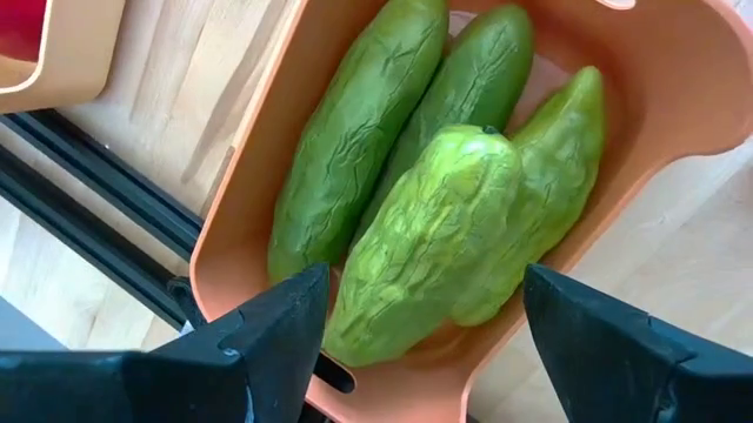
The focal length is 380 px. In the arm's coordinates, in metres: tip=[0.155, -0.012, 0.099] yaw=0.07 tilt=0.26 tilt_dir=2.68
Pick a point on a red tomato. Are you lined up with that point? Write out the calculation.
Red tomato: pixel (25, 33)
Where the gripper would land: (429, 241)
Error right in the image: about -0.236 m
Error up in the image: about 0.097 m
Image right, in the arm's axes = (cos(yaw), sin(yaw)) = (cos(0.07), sin(0.07)) = (0.998, 0.070)
Image up, in the arm's axes = (-sin(yaw), cos(yaw)) = (-0.070, 0.998)
Move = error right * image right + error up * image up = -0.236 * (0.998, 0.070) + 0.097 * (-0.070, 0.998) = (-0.242, 0.080) m
New position = tip + move = (0.155, -0.012) + (-0.242, 0.080) = (-0.087, 0.068) m
Length of the move = sqrt((-0.242)^2 + 0.080^2) = 0.255 m
Lined up (within 0.02 m)? 0.255 >= 0.02, so no
